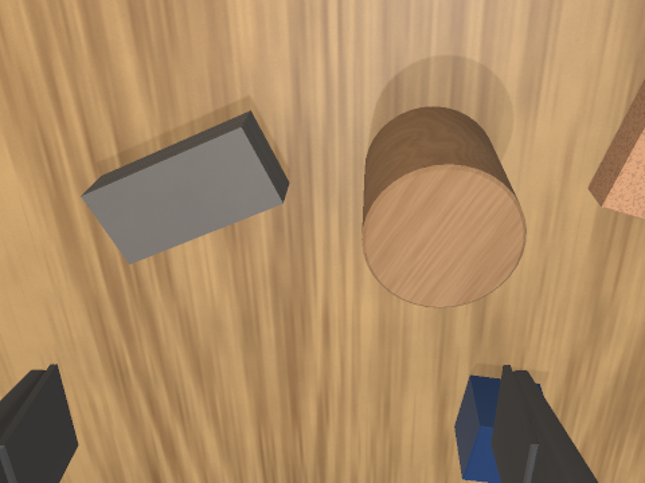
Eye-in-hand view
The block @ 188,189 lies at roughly 25 centimeters from the camera.
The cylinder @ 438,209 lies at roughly 20 centimeters from the camera.
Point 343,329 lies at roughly 31 centimeters from the camera.
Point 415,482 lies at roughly 36 centimeters from the camera.
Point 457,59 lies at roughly 24 centimeters from the camera.
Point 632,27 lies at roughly 23 centimeters from the camera.
